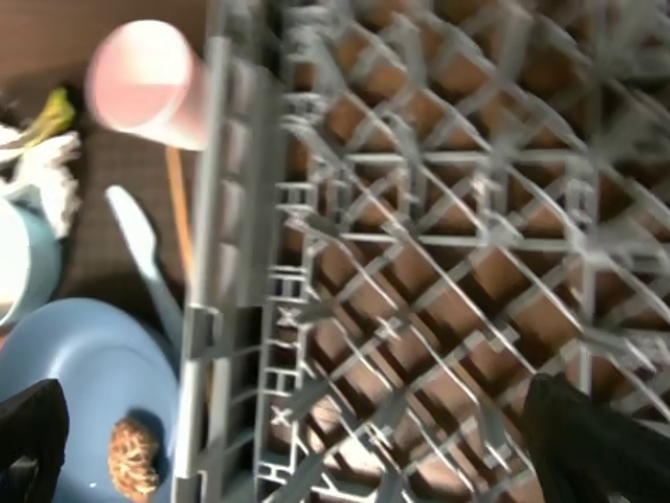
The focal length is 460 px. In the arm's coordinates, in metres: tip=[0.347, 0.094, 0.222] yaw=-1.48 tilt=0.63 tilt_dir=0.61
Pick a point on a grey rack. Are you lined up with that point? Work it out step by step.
Grey rack: at (652, 90)
Going straight down, the gripper lands at: (407, 336)
Offset right in the picture ≈ 0.146 m
Offset up in the picture ≈ 0.147 m
Picture right, in the arm's axes = (cos(yaw), sin(yaw)) = (cos(-1.48), sin(-1.48)) = (0.091, -0.996)
Picture up, in the arm's axes = (-sin(yaw), cos(yaw)) = (0.996, 0.091)
Move = offset right * picture right + offset up * picture up = 0.146 * (0.091, -0.996) + 0.147 * (0.996, 0.091) = (0.160, -0.132) m
Goal = tip + move = (0.347, 0.094) + (0.160, -0.132) = (0.507, -0.038) m
Length of the move = sqrt(0.160^2 + (-0.132)^2) = 0.207 m
Lined up (within 0.02 m)? 0.207 >= 0.02, so no
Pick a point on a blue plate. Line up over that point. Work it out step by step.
Blue plate: at (78, 343)
Going straight down, the gripper lands at: (407, 336)
Offset right in the picture ≈ -0.270 m
Offset up in the picture ≈ -0.014 m
Picture right, in the arm's axes = (cos(yaw), sin(yaw)) = (cos(-1.48), sin(-1.48)) = (0.091, -0.996)
Picture up, in the arm's axes = (-sin(yaw), cos(yaw)) = (0.996, 0.091)
Move = offset right * picture right + offset up * picture up = -0.270 * (0.091, -0.996) + (-0.014) * (0.996, 0.091) = (-0.039, 0.268) m
Goal = tip + move = (0.347, 0.094) + (-0.039, 0.268) = (0.308, 0.362) m
Length of the move = sqrt((-0.039)^2 + 0.268^2) = 0.271 m
Lined up before moving (within 0.02 m)? 0.271 >= 0.02, so no
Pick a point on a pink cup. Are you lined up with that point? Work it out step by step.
Pink cup: at (147, 78)
Going straight down, the gripper lands at: (407, 336)
Offset right in the picture ≈ -0.174 m
Offset up in the picture ≈ 0.184 m
Picture right, in the arm's axes = (cos(yaw), sin(yaw)) = (cos(-1.48), sin(-1.48)) = (0.091, -0.996)
Picture up, in the arm's axes = (-sin(yaw), cos(yaw)) = (0.996, 0.091)
Move = offset right * picture right + offset up * picture up = -0.174 * (0.091, -0.996) + 0.184 * (0.996, 0.091) = (0.167, 0.190) m
Goal = tip + move = (0.347, 0.094) + (0.167, 0.190) = (0.514, 0.284) m
Length of the move = sqrt(0.167^2 + 0.190^2) = 0.253 m
Lined up (within 0.02 m)? 0.253 >= 0.02, so no
